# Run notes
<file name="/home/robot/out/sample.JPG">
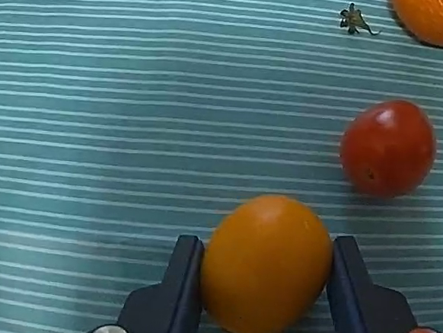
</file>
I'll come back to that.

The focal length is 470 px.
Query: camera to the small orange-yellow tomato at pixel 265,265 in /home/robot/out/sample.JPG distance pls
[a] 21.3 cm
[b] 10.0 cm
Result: [b] 10.0 cm
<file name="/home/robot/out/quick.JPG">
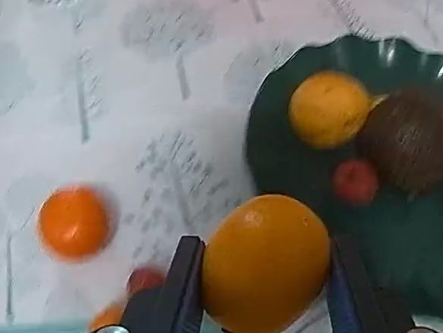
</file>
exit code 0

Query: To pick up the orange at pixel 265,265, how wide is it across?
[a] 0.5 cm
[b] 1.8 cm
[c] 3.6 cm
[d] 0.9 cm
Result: [c] 3.6 cm
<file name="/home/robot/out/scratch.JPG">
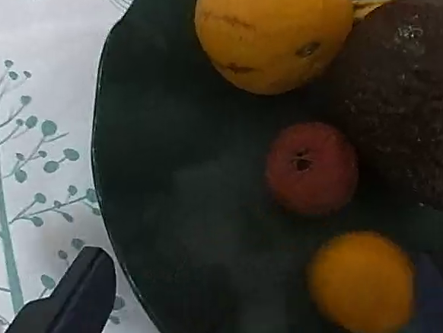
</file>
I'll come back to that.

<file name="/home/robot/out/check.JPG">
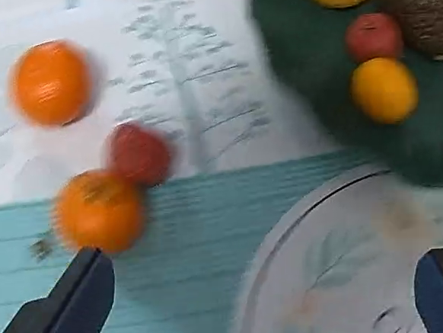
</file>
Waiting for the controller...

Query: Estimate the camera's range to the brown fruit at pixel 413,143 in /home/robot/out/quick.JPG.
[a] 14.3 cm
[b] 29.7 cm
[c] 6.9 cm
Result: [b] 29.7 cm
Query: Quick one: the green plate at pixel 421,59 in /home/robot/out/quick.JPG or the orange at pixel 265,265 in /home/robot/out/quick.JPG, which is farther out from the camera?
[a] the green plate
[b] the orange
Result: [a] the green plate
